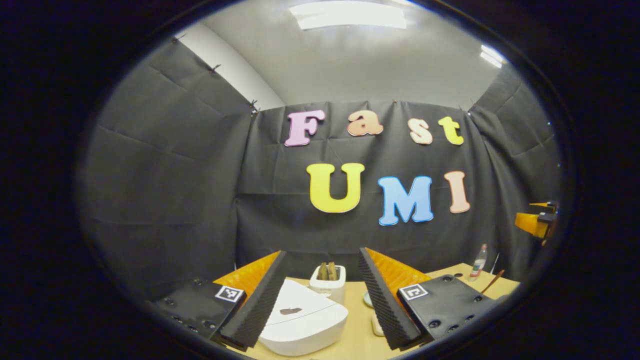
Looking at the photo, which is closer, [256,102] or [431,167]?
[431,167]

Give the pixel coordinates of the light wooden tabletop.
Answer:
[357, 335]

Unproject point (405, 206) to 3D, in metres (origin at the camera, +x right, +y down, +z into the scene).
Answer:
(0.479, 0.160, 0.802)

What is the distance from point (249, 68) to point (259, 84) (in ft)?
1.31

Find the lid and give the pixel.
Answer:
(291,311)

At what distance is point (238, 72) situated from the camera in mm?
1545

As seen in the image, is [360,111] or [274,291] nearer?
[274,291]

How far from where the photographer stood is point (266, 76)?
2.07m

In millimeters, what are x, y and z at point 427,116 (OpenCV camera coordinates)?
(824, -565, 933)

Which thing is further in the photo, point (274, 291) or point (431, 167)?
point (431, 167)

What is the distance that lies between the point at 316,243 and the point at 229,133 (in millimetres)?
1043

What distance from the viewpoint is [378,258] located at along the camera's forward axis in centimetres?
12.0

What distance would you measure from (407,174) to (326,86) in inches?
90.63

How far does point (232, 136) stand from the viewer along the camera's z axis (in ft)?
3.34

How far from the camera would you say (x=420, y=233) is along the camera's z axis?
2.380 ft

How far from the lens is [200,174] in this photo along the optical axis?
0.74 meters

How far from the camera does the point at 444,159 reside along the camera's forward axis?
2.651ft

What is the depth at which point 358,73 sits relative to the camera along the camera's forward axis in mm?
1839

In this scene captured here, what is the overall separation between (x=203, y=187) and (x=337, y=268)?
877 millimetres
